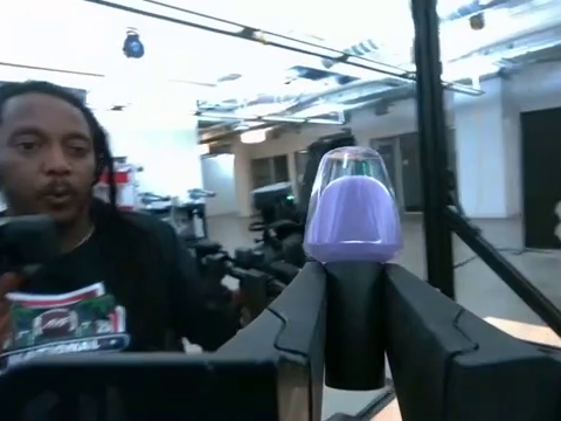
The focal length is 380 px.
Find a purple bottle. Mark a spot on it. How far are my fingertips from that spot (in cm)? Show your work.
Where the fingertips would meet: pixel (349, 276), depth ≈ 10.9 cm
Purple bottle: pixel (353, 228), depth ≈ 9.7 cm
Forward = object depth − fingertip depth = 9.7 − 10.9 = -1.2 cm
Right of the fingertips ≈ 0.0 cm
Down from the fingertips ≈ -1.4 cm
Straight-line distance = √(forward² + right² + down²) = √((-1.2)² + 0.0² + (-1.4)²) = 1.8 cm
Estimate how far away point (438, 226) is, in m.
0.55
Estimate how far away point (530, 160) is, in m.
3.62
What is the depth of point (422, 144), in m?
0.56
